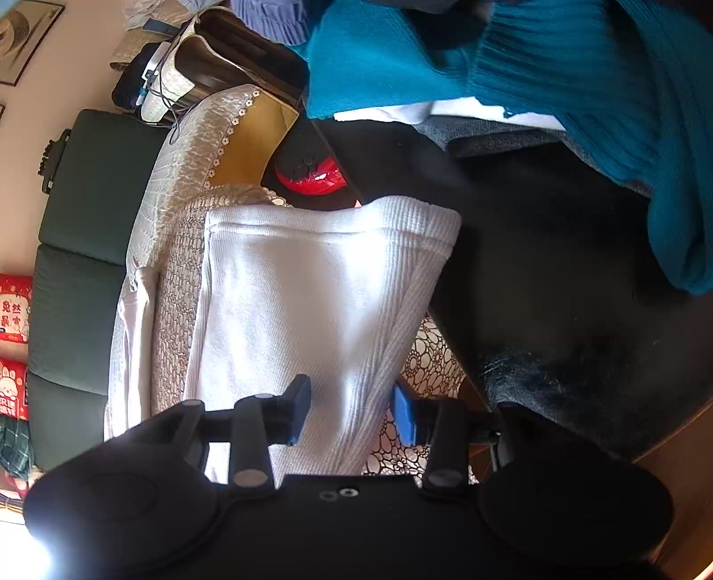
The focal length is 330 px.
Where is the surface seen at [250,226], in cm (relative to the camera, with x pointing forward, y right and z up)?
(19.6, -6.2, 4.9)

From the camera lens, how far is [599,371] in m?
0.105

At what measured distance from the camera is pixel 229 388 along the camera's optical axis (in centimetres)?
19.7

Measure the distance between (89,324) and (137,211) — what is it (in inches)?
20.91

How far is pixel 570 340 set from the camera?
0.378ft

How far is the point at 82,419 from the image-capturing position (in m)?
1.150

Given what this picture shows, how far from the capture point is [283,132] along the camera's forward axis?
2.802 feet

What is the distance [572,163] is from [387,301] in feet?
0.343

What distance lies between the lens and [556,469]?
0.052 metres

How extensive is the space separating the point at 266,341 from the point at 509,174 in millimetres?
150

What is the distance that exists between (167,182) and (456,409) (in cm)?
92.4

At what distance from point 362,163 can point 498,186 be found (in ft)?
0.348

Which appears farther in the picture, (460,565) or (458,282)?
(458,282)

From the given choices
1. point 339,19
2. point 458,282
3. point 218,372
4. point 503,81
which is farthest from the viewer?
point 218,372

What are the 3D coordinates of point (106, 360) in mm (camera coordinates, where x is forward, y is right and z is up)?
(1175, -1092, -246)

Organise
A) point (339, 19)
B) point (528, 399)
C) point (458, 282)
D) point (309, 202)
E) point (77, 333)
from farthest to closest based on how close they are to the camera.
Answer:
point (77, 333) > point (309, 202) > point (458, 282) > point (528, 399) > point (339, 19)

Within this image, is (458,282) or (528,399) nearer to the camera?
(528,399)

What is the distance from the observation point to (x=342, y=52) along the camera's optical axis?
0.100 m

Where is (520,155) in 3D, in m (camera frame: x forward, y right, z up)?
(0.130, 0.080, 0.070)

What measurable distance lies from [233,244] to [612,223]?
0.208 metres

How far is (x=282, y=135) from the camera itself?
2.825 ft

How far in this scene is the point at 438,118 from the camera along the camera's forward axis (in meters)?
0.138

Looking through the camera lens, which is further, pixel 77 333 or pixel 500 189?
pixel 77 333
